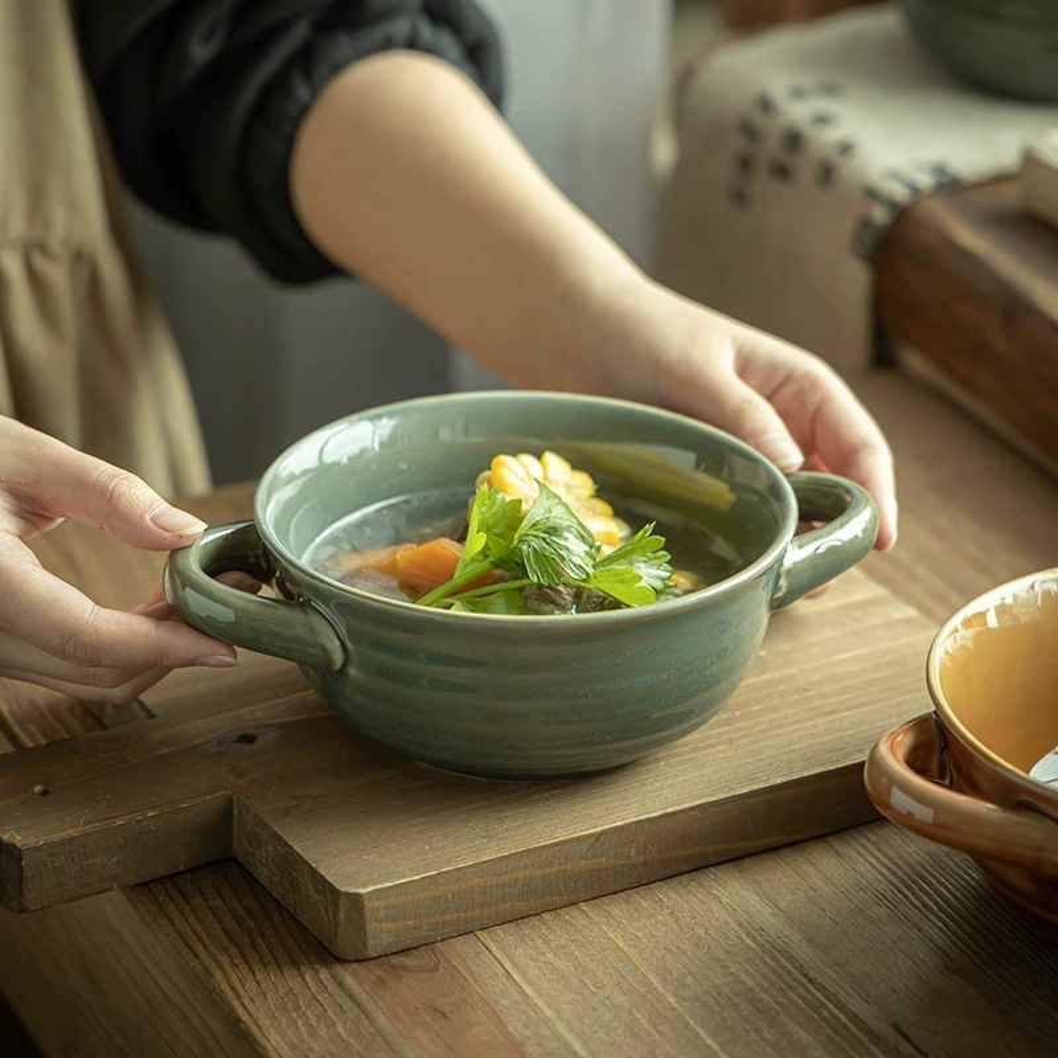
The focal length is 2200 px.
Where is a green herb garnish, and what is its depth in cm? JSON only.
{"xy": [546, 556], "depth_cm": 65.1}
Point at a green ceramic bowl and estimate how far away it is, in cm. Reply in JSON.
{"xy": [520, 656], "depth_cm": 62.7}
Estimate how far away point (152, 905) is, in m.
0.663
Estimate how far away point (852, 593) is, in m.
0.789
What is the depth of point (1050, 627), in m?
0.675
